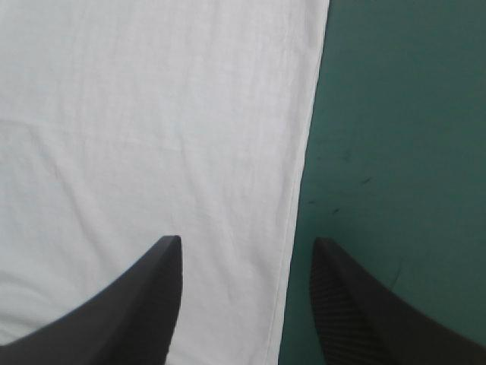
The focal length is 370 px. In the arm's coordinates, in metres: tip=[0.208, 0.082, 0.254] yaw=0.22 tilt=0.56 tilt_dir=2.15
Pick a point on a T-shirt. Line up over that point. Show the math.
T-shirt: pixel (152, 114)
Going straight down, the gripper lands at: (291, 242)
Gap right in the picture ≈ -0.122 m
Gap up in the picture ≈ 0.106 m
Picture right, in the arm's axes = (cos(yaw), sin(yaw)) = (cos(0.22), sin(0.22)) = (0.976, 0.218)
Picture up, in the arm's axes = (-sin(yaw), cos(yaw)) = (-0.218, 0.976)
Move = gap right * picture right + gap up * picture up = -0.122 * (0.976, 0.218) + 0.106 * (-0.218, 0.976) = (-0.142, 0.077) m
Goal = tip + move = (0.208, 0.082) + (-0.142, 0.077) = (0.066, 0.159) m
Distance to move = sqrt((-0.142)^2 + 0.077^2) = 0.162 m
Lined up to begin with (within 0.02 m)? 0.162 >= 0.02, so no
